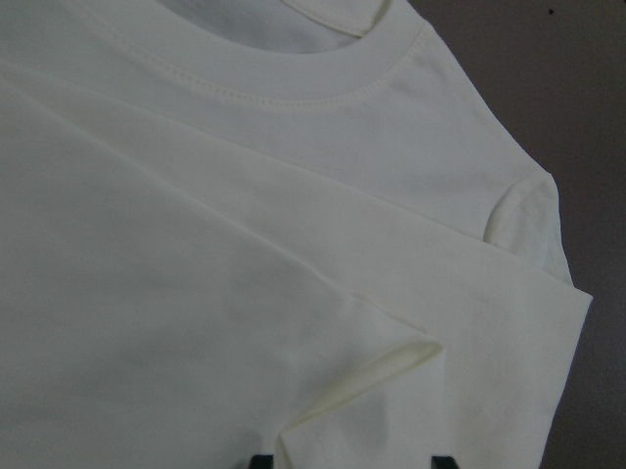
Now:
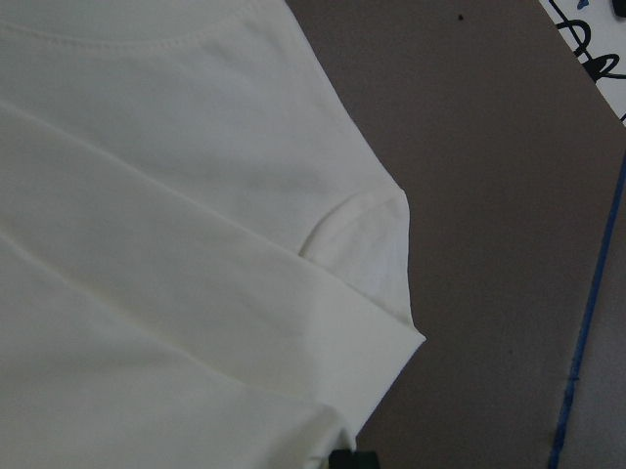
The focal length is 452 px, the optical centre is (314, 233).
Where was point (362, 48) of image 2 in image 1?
[494, 58]
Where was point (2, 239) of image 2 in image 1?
[305, 263]
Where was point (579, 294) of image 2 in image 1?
out of view
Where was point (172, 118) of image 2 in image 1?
[383, 148]
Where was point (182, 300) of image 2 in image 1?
[417, 291]
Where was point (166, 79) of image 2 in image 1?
[373, 118]
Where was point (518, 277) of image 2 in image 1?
out of view
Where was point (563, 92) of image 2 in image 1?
out of view
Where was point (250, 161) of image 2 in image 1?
[438, 172]
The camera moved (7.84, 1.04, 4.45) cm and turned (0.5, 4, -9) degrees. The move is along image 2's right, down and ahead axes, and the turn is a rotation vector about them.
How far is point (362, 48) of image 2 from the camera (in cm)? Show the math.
Match in image 1: (494, 58)
Lens distortion: small
Without the rotation = (494, 58) rotated by (-0.5, -4, 9) degrees = (482, 94)
Shift in x = 482 - 362 = 120 px
Pixels from centre = 482 - 314 = 168 px
Depth = (focal length × move right - pixels from centre × move ahead) / shift = (452 × 7.84 - 168 × 4.45) / 120 = (3543.68 - 747.6) / 120 = 2796.08 / 120 = 23.3 cm
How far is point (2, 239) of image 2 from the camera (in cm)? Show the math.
Match in image 1: (305, 263)
Lens distortion: small
Without the rotation = (305, 263) rotated by (-0.5, -4, 9) degrees = (269, 263)
Shift in x = 269 - 2 = 267 px
Pixels from centre = 269 - 314 = -45 px
Depth = (focal length × move right - pixels from centre × move ahead) / shift = (452 × 7.84 - (-45) × 4.45) / 267 = (3543.68 - (-200.25)) / 267 = 3743.93 / 267 = 14.0 cm
